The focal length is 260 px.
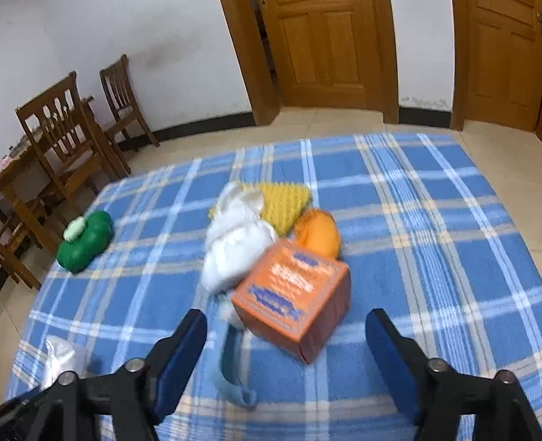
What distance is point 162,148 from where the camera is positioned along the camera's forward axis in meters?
2.09

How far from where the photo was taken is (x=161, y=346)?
78 millimetres

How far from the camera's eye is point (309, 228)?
0.576ft

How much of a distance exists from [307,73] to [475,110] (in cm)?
124.4

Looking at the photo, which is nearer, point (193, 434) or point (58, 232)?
point (193, 434)

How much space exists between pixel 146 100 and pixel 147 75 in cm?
24.1

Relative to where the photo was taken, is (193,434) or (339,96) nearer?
(193,434)

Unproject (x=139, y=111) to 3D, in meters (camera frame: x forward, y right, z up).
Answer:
(1.901, -1.120, 0.941)

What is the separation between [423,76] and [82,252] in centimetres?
169.1

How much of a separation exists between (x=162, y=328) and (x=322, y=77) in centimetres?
191.9

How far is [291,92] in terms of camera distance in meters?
1.86

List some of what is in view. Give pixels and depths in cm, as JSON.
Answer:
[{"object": "blue tube", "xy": [233, 370], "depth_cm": 14.2}, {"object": "orange carton", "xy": [293, 298], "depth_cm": 12.4}]

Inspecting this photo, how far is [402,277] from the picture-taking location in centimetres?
15.8

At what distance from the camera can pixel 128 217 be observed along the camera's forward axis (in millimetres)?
309

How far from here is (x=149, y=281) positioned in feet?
0.70

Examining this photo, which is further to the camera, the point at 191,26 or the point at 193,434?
the point at 191,26

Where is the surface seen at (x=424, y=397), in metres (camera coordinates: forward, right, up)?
(0.052, 0.043, -0.049)

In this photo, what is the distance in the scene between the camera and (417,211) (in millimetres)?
197
